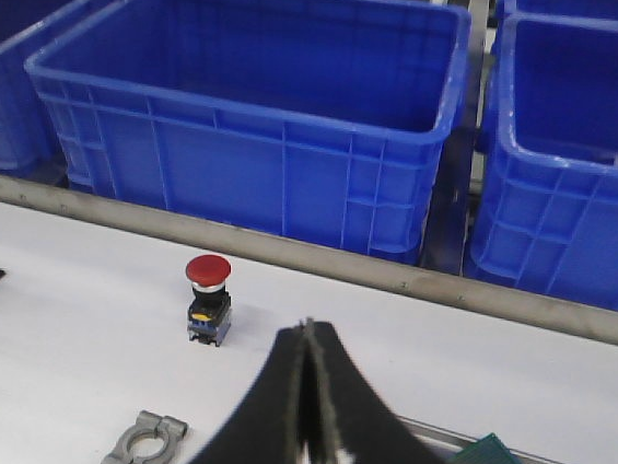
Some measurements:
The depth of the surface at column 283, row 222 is 57.0cm.
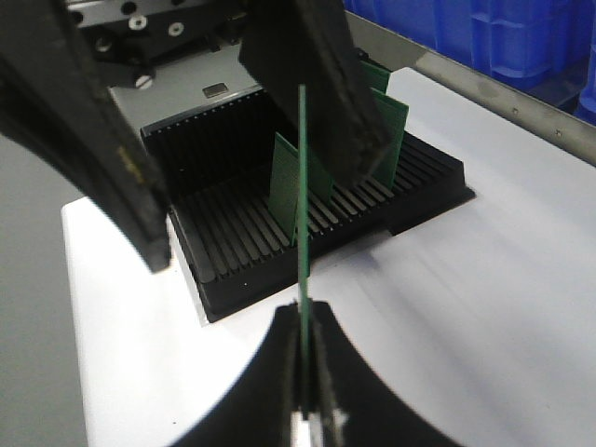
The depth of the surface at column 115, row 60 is 16.6cm.
